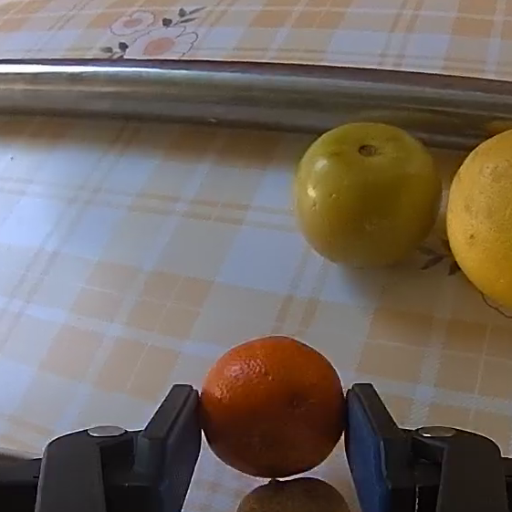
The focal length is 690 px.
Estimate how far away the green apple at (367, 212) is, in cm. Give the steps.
Physical span ~ 4.6 cm
Edge pixels: (367, 121), (367, 269)
Apparent span = 269 - 121 = 148 px
Distance from the camera = focal length * physical span / apparent span = 690 * 4.6 / 148 = 21.4 cm
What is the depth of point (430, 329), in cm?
20.6
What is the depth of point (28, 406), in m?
0.216
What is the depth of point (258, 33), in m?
0.342
